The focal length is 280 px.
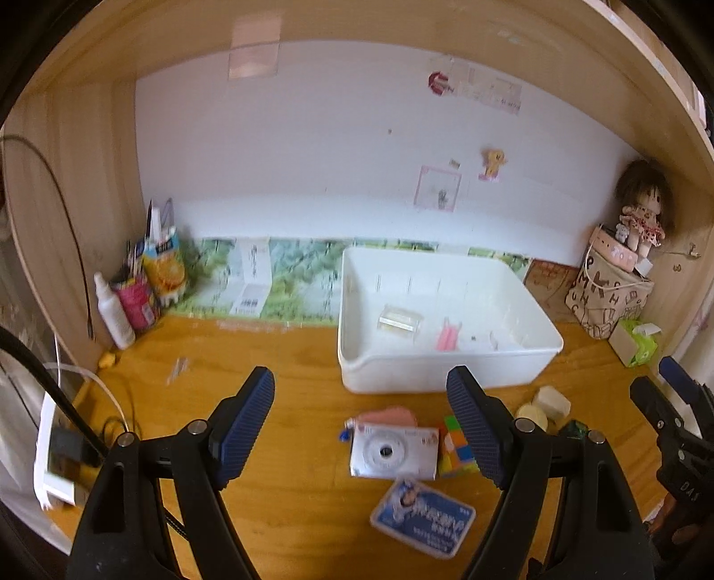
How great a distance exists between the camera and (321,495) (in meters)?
0.22

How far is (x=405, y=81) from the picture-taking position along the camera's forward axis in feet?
1.00

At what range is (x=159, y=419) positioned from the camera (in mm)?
254

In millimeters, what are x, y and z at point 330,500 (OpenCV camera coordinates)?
(-28, 201, 216)

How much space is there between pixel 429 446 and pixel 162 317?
18.56 inches

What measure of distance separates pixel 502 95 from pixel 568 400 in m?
0.48

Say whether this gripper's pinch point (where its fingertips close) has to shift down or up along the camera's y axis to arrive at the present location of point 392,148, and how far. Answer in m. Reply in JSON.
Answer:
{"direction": "up", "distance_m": 0.263}

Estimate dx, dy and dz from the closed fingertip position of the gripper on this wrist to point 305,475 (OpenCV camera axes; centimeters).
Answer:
(-5.4, 14.9, 10.7)

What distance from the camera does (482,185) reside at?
1.318 ft

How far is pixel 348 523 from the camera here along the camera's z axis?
19.7 cm

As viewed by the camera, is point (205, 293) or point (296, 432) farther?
point (205, 293)

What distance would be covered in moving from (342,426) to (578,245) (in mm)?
601

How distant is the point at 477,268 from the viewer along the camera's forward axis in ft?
1.59

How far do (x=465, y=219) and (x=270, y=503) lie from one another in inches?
19.53

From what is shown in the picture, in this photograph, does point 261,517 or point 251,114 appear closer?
point 261,517

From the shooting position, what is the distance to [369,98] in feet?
1.07

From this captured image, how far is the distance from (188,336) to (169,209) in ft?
0.78

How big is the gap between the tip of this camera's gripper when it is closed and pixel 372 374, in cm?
17.5

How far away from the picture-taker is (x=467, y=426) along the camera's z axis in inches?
3.41

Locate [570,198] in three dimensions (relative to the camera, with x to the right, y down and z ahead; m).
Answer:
(0.426, -0.199, 0.399)

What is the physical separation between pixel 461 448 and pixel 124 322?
1.653 feet

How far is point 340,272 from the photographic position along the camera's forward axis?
497 millimetres

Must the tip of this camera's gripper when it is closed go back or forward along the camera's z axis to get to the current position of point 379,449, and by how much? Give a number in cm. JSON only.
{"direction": "forward", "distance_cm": 10.8}

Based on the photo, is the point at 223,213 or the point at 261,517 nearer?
the point at 261,517

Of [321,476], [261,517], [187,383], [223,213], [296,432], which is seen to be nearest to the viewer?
[261,517]

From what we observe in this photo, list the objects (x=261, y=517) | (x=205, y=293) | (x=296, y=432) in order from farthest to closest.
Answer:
(x=205, y=293) > (x=296, y=432) > (x=261, y=517)

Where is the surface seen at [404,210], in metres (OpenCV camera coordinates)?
(0.077, -0.144, 0.432)
